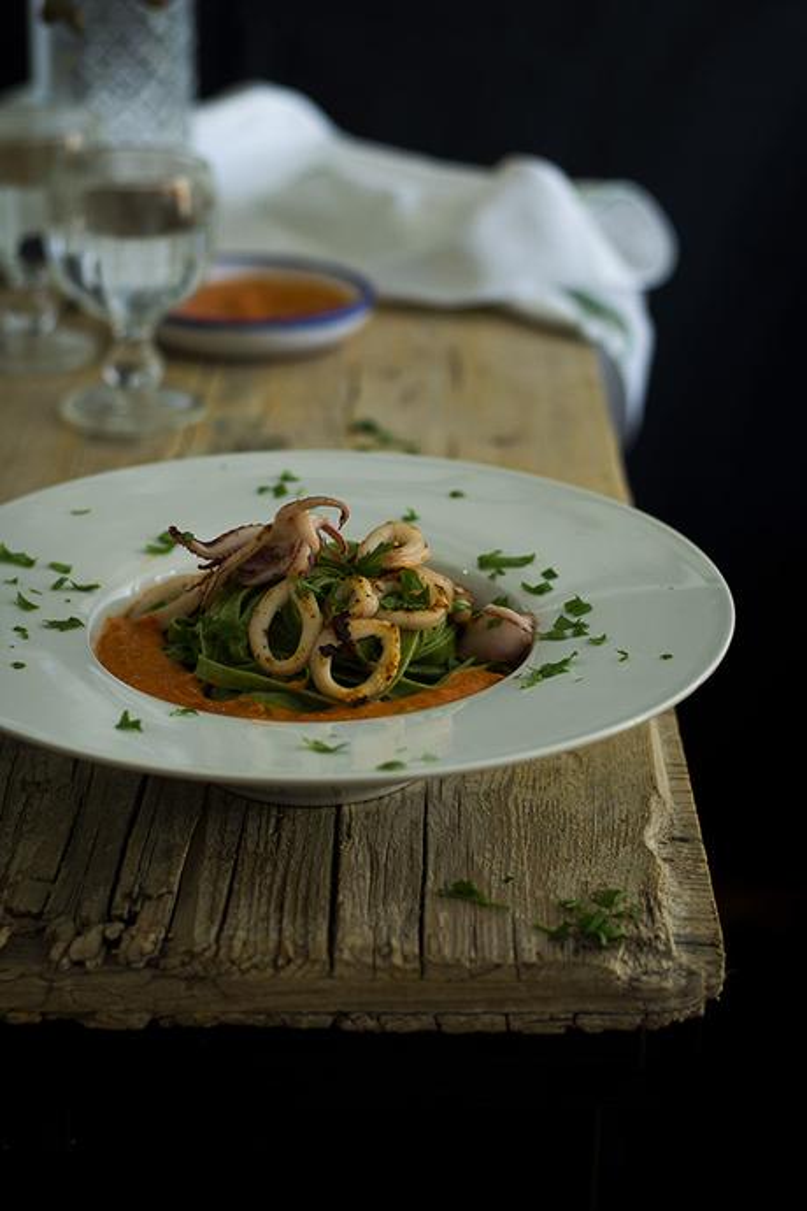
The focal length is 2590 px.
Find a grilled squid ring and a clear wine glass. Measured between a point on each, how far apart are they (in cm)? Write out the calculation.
Grilled squid ring: pixel (265, 625), depth ≈ 96.1 cm
Clear wine glass: pixel (130, 274), depth ≈ 130.6 cm
Offset across the image ≈ 19.4 cm
Depth offset = 130.6 − 96.1 = 34.5 cm
Straight-line distance = √(offset across the image² + depth offset²) = √(19.4² + 34.5²) = 39.6 cm
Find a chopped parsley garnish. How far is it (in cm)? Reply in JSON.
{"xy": [593, 918], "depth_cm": 92.2}
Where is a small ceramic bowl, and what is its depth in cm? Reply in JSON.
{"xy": [278, 322], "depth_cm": 143.6}
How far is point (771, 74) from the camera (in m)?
2.065
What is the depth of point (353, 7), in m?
2.055
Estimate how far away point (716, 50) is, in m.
2.055
